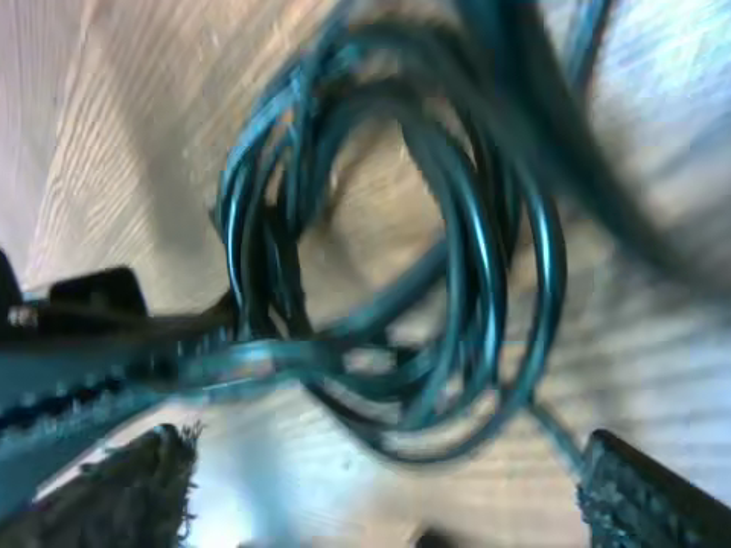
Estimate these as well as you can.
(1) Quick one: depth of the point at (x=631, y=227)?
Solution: Somewhere near 10.5 cm.
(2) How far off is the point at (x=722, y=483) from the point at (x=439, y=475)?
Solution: ~10.3 cm
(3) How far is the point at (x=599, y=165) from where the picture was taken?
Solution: The camera is 10.5 cm from the point at (x=599, y=165).
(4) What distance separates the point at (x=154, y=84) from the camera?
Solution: 22.3 cm or so.
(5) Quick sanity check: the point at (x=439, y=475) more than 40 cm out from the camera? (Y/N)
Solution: N.
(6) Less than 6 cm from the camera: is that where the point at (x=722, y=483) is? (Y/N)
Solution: N.
